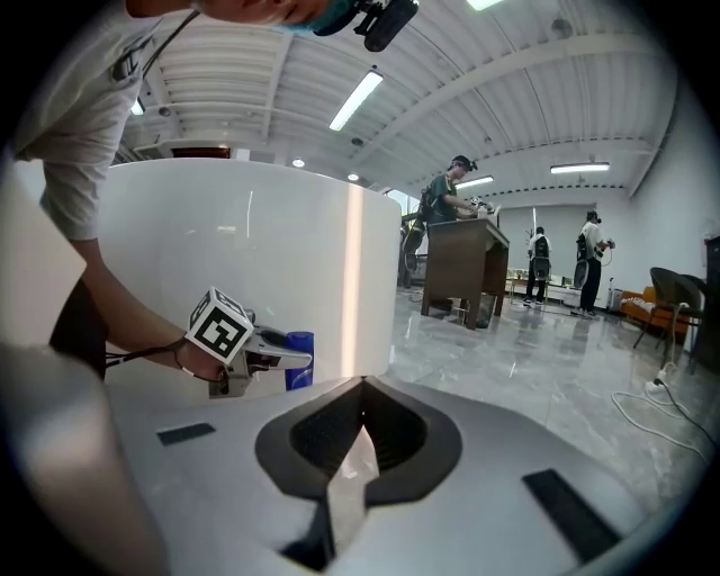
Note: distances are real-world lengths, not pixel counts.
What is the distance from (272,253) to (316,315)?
17.0cm

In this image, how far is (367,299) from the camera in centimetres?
46.3

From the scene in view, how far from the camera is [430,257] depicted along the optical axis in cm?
132.5

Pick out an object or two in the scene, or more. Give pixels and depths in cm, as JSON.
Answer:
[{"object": "wooden cabinet", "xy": [462, 270], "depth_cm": 108.9}, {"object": "bottle", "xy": [299, 379], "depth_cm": 27.1}]

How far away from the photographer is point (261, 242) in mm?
299

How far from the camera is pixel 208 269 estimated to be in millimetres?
251

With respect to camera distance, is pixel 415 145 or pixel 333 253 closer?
pixel 333 253

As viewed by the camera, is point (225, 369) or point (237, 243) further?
point (237, 243)

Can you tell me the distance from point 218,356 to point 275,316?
0.165m

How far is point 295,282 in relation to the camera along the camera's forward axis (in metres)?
0.349

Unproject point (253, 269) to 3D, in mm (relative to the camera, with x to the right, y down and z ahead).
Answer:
(-215, -44, 299)

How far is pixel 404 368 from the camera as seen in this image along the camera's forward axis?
595 mm

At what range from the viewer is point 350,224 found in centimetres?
39.8

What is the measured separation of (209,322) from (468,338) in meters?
1.140

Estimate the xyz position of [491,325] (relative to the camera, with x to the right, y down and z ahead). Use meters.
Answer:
(1.039, 0.277, 1.155)

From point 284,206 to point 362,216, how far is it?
195mm

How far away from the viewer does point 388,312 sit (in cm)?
52.2

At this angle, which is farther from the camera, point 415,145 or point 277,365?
point 415,145
